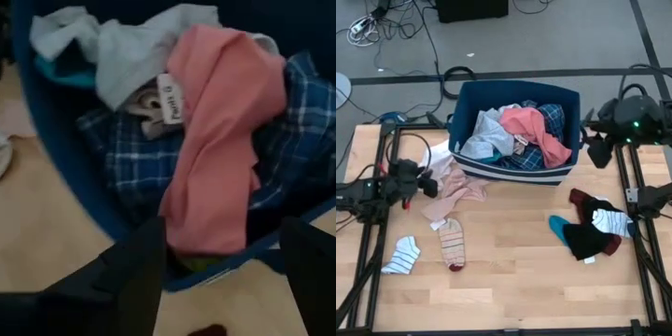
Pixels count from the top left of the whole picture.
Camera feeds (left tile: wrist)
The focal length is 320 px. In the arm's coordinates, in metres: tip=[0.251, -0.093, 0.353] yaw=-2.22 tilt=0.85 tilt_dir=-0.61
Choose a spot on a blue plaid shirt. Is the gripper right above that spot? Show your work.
Blue plaid shirt: at (319, 126)
Spot straight below the gripper: (213, 313)
Offset right in the picture ≈ 0.101 m
Offset up in the picture ≈ 0.147 m
Picture right, in the arm's axes = (cos(yaw), sin(yaw)) = (cos(-2.22), sin(-2.22)) = (-0.605, -0.797)
Picture up, in the arm's axes = (-sin(yaw), cos(yaw)) = (0.797, -0.605)
Move = offset right × picture right + offset up × picture up = 0.101 × (-0.605, -0.797) + 0.147 × (0.797, -0.605) = (0.056, -0.169) m
Goal = tip + move = (0.251, -0.093) + (0.056, -0.169) = (0.307, -0.262) m
Distance to move = √(0.056² + (-0.169)²) = 0.178 m
Lined up (within 0.02 m)? 0.178 ≥ 0.02, so no
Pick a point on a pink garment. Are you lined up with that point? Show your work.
Pink garment: at (215, 146)
Spot straight below the gripper: (213, 313)
Offset right in the picture ≈ 0.001 m
Offset up in the picture ≈ 0.119 m
Picture right, in the arm's axes = (cos(yaw), sin(yaw)) = (cos(-2.22), sin(-2.22)) = (-0.605, -0.797)
Picture up, in the arm's axes = (-sin(yaw), cos(yaw)) = (0.797, -0.605)
Move = offset right × picture right + offset up × picture up = 0.001 × (-0.605, -0.797) + 0.119 × (0.797, -0.605) = (0.094, -0.073) m
Goal = tip + move = (0.251, -0.093) + (0.094, -0.073) = (0.345, -0.166) m
Distance to move = √(0.094² + (-0.073)²) = 0.119 m
Lined up (within 0.02 m)? 0.119 ≥ 0.02, so no
